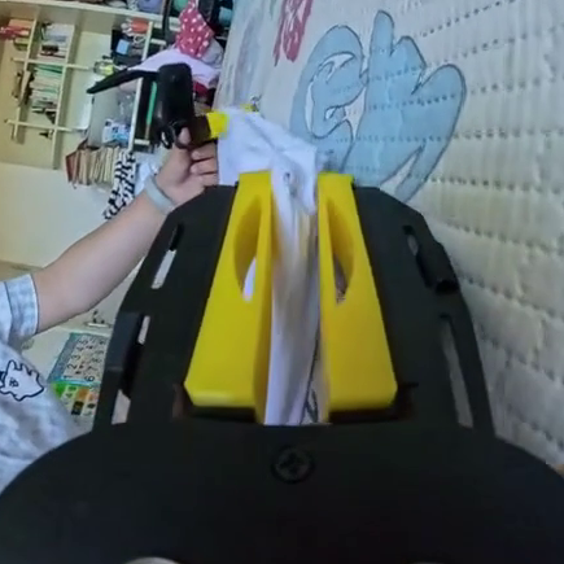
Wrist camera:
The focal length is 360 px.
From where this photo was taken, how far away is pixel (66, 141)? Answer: Around 99.3in.
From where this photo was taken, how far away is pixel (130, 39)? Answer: Around 80.9in.
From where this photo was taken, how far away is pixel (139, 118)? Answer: Around 87.3in.
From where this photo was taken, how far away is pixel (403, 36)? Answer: Around 4.9in.
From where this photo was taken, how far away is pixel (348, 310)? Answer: Around 3.1in.
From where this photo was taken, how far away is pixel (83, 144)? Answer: Around 97.4in.
